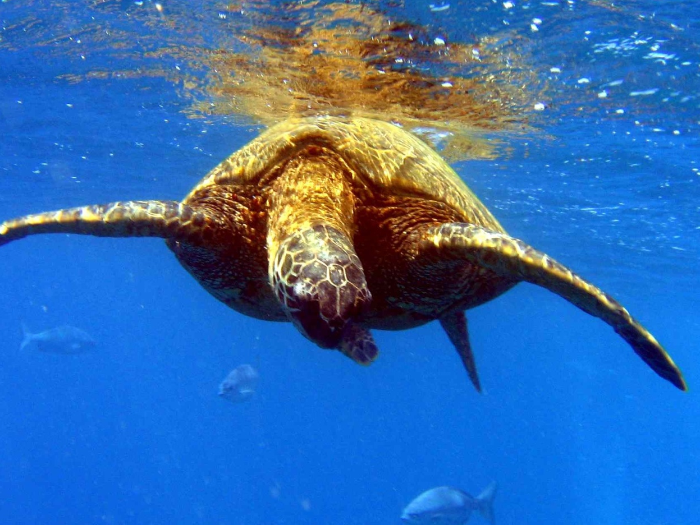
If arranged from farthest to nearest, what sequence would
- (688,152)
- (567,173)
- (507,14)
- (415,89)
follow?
(567,173) > (688,152) > (415,89) > (507,14)

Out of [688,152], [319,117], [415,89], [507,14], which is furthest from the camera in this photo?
[688,152]

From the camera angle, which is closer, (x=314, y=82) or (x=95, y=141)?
(x=314, y=82)

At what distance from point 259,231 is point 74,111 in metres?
13.3

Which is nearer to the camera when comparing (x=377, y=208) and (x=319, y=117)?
(x=377, y=208)

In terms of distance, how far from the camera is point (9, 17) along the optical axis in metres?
9.98

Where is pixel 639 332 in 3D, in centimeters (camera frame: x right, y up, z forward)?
(162, -39, 327)

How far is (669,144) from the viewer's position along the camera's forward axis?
12.6 meters

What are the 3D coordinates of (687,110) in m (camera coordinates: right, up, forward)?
(6.24, 2.82, 10.77)

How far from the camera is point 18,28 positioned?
10397 millimetres

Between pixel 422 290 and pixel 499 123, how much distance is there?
899 cm

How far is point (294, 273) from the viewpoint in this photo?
9.50 feet

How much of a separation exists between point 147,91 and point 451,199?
1060cm

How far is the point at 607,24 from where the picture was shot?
8.25m

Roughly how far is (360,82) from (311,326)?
28.2 ft

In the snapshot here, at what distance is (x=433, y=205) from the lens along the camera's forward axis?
456 cm

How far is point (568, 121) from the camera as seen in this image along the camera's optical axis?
1208 centimetres

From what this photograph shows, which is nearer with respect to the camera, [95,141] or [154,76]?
[154,76]

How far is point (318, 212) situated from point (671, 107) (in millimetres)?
9650

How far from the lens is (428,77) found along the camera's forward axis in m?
10.1

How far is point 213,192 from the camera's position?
4.71 metres

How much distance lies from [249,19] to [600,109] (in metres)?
6.90

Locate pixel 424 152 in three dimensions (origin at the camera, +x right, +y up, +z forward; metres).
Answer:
(0.73, 1.09, 5.75)
